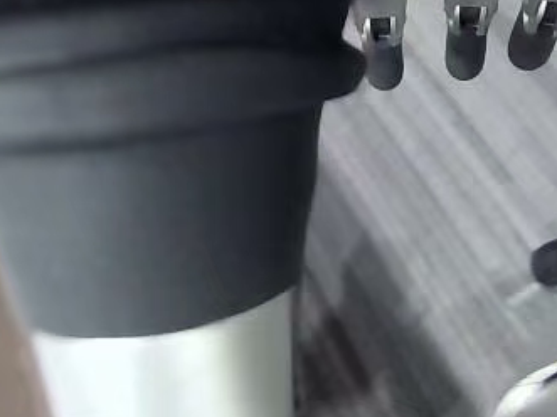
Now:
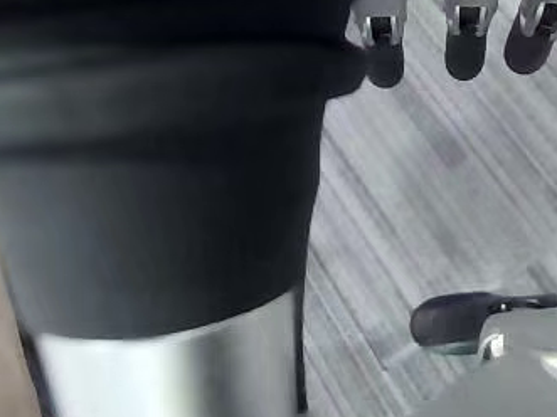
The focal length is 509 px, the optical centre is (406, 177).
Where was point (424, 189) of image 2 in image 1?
[538, 134]
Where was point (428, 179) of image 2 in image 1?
[541, 124]
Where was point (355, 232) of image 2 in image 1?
[469, 182]
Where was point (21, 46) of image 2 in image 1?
on the gripper
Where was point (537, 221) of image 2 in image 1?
out of view
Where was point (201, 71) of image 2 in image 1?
on the gripper
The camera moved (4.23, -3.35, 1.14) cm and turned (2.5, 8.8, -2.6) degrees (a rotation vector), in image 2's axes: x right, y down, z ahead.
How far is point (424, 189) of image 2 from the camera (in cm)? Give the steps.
Match in image 1: (538, 134)
Lens distortion: small
Corrected for the turn = (538, 134) rotated by (-2.5, -8.8, 2.6) degrees = (458, 161)
Shift in x = 458 - 424 = 34 px
Pixels from centre = 458 - 406 = 52 px
Depth = (focal length * move right - pixels from centre * move ahead) / shift = (509 * 4.23 - 52 * 1.14) / 34 = (2153.07 - 59.28) / 34 = 2093.79 / 34 = 61.6 cm
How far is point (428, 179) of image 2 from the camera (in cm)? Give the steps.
Match in image 1: (541, 124)
Lens distortion: small
Corrected for the turn = (541, 124) rotated by (-2.5, -8.8, 2.6) degrees = (461, 152)
Shift in x = 461 - 428 = 33 px
Pixels from centre = 461 - 406 = 55 px
Depth = (focal length * move right - pixels from centre * move ahead) / shift = (509 * 4.23 - 55 * 1.14) / 33 = (2153.07 - 62.7) / 33 = 2090.37 / 33 = 63.3 cm
